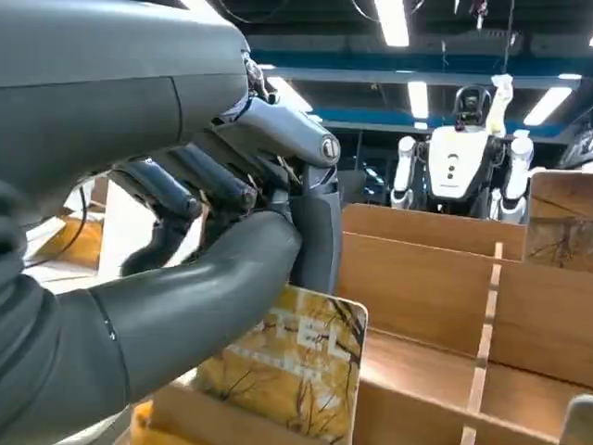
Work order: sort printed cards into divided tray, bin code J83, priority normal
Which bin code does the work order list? The work order lists bin code J83.
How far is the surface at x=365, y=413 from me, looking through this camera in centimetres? 12.1 cm
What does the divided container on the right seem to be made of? Brown wood or a wood-like board
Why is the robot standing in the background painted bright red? It isn't red; it's white and black.
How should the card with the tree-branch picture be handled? Hold it lightly by its edges so it doesn't bend or get scratched.
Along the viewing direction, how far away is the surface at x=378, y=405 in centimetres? 12.0 cm
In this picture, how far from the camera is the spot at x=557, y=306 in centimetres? 18.0 cm
